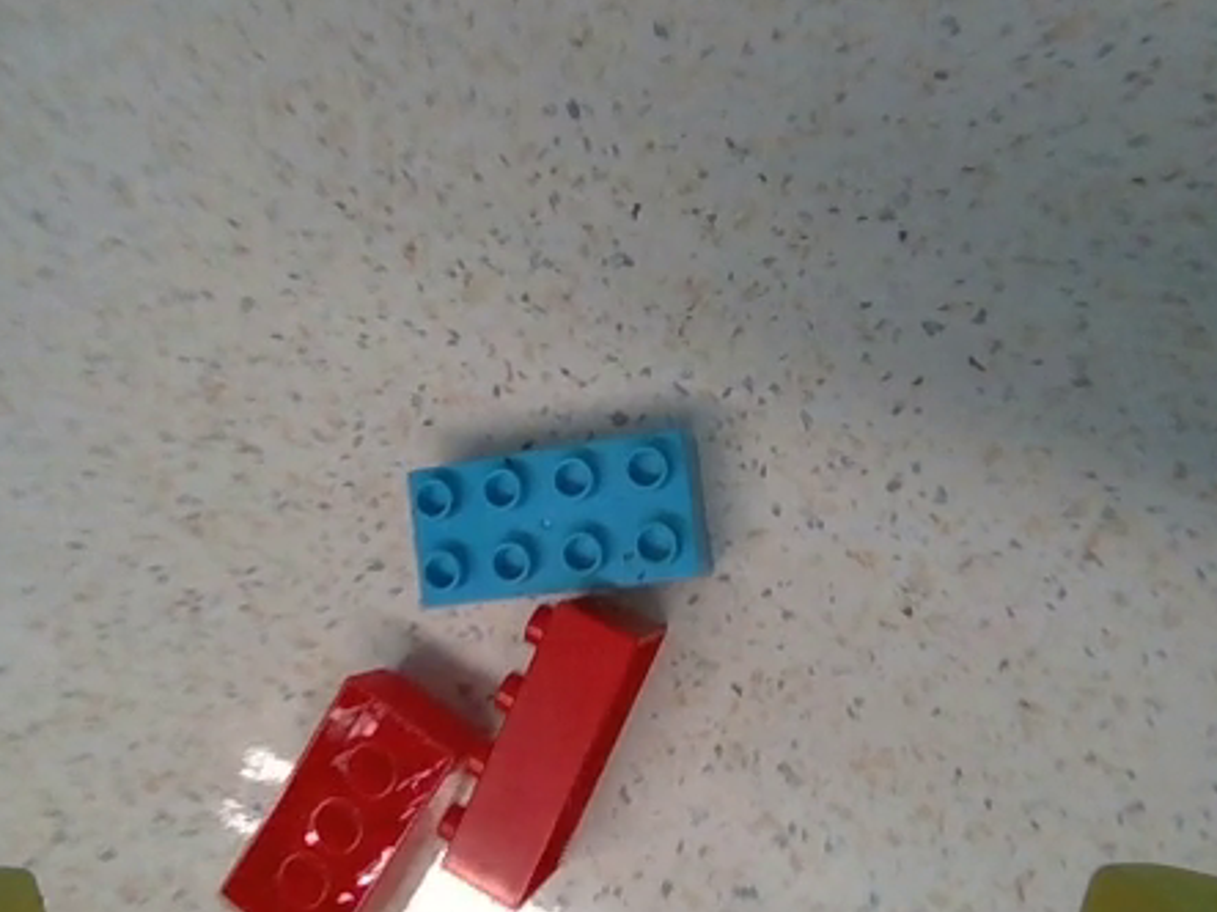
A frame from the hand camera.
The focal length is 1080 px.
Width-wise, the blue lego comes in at 31 millimeters.
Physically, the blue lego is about 64 millimeters in length.
